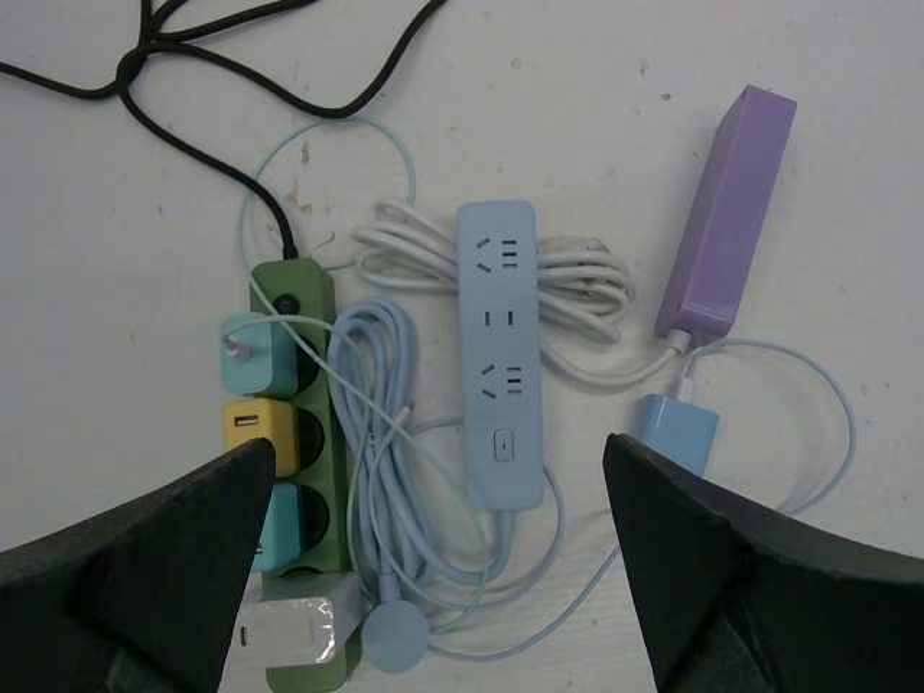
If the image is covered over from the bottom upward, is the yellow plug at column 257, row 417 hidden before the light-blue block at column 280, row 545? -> no
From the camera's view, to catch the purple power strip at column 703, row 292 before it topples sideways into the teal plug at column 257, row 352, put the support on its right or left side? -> left
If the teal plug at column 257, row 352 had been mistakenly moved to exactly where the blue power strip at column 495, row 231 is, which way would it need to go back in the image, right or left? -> left
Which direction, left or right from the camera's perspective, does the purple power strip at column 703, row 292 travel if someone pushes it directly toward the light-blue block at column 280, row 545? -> left
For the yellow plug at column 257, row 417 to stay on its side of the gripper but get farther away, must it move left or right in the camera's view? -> left
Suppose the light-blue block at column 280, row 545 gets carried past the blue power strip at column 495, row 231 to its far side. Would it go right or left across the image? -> right
